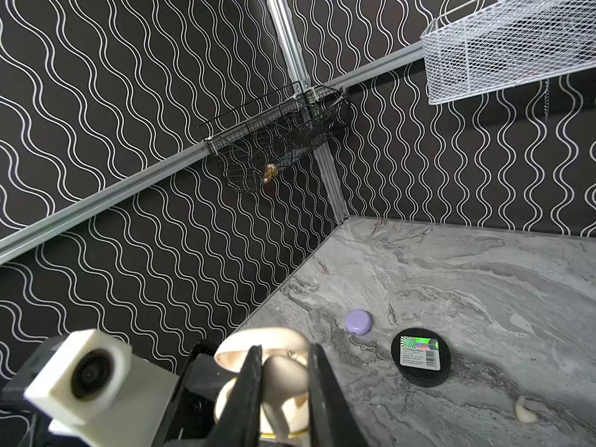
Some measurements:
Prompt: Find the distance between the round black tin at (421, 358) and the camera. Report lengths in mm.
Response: 390

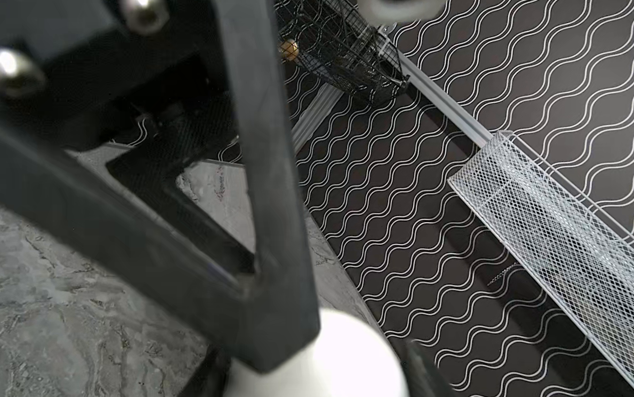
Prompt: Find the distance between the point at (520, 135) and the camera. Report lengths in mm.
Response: 600

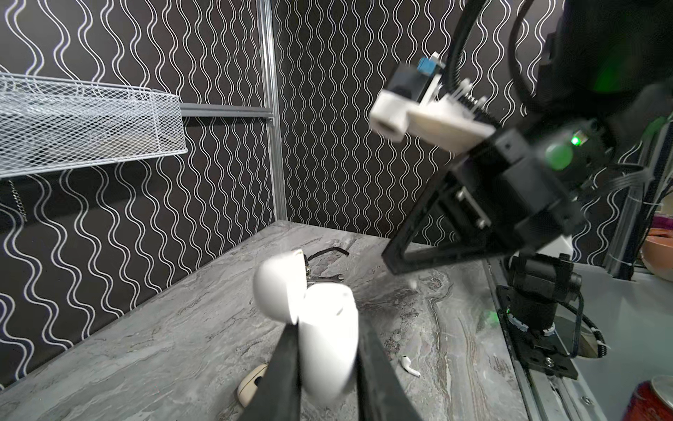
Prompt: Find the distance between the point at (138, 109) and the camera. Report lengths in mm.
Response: 396

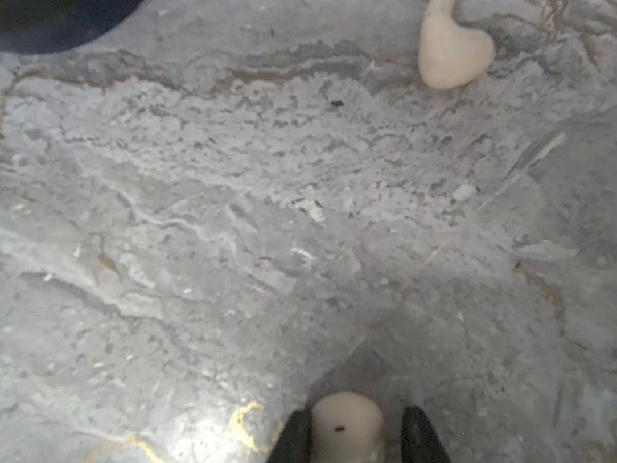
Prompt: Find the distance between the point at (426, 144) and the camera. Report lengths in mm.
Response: 98

